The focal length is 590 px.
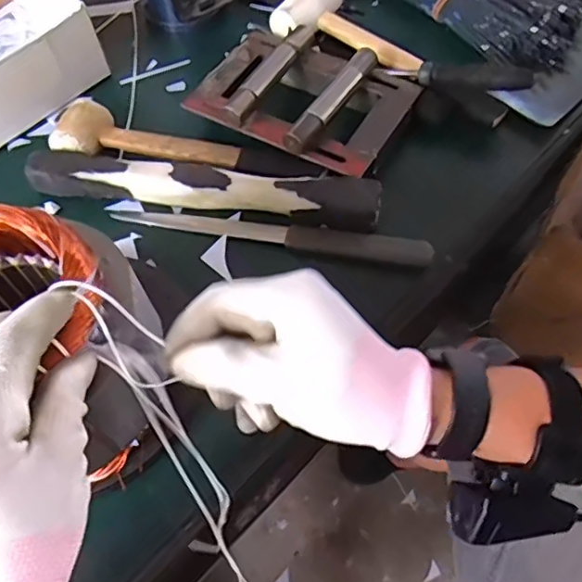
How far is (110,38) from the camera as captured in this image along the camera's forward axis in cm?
72.2

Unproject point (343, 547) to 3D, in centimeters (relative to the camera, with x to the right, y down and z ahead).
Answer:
(10.0, 48.9, 113.4)

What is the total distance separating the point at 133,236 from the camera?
1.694 feet

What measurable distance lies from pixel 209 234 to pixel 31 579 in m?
0.322

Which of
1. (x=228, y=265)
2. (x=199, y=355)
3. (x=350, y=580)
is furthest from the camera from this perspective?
(x=350, y=580)

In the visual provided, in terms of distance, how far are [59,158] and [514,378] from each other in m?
0.433

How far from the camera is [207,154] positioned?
0.537 m

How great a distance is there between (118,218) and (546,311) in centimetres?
71.2

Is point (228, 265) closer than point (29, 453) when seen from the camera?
No

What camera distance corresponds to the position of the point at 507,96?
1.818ft

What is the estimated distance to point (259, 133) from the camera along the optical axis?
540 mm

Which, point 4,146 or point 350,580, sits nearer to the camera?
point 4,146

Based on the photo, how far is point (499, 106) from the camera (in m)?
0.556

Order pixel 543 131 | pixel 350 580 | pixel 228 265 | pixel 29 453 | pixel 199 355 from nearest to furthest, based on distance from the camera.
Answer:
pixel 29 453 < pixel 199 355 < pixel 228 265 < pixel 543 131 < pixel 350 580

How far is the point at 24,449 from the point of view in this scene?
0.249 m

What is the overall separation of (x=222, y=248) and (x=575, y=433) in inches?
11.89

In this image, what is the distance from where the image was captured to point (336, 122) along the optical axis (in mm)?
612

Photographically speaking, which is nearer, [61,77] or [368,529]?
[61,77]

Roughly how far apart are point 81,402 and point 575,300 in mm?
824

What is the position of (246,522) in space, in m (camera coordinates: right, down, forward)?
(-0.080, 0.407, 1.041)

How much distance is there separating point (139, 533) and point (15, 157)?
1.308ft

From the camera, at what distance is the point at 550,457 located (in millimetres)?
313

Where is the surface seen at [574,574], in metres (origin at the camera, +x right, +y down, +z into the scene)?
(0.232, 0.232, 0.492)
